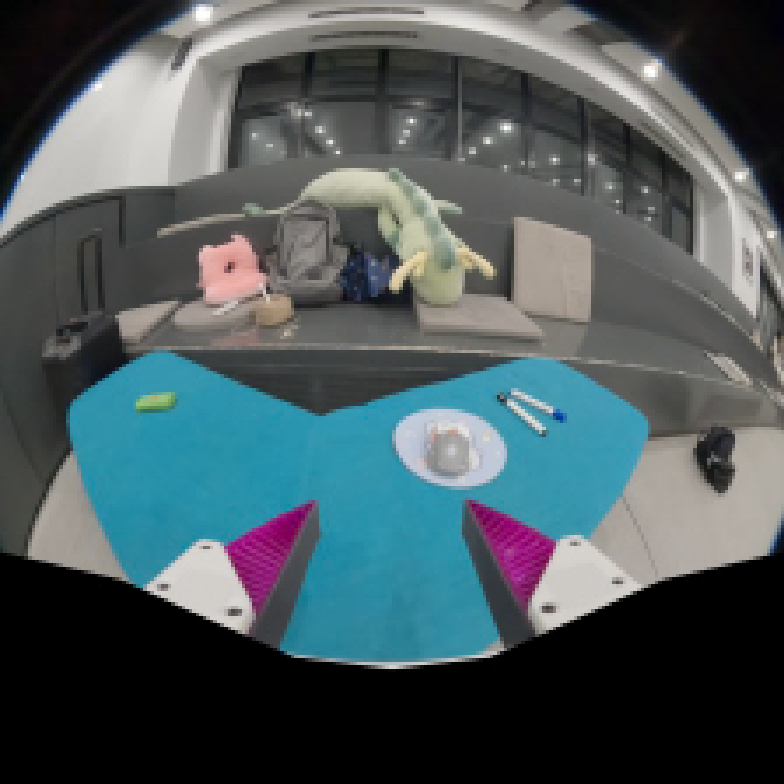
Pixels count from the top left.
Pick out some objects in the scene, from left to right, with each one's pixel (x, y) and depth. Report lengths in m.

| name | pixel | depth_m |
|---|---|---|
| green object | [162, 400] | 0.538 |
| pink plush toy | [229, 271] | 1.169 |
| beige cushion | [271, 309] | 0.973 |
| gray backpack | [306, 260] | 1.098 |
| dark blue bag | [362, 278] | 1.168 |
| light blue plate | [407, 439] | 0.519 |
| green dragon plush toy | [435, 264] | 0.999 |
| gray ball | [449, 453] | 0.453 |
| beige cushion | [474, 313] | 1.106 |
| beige cushion | [551, 267] | 1.231 |

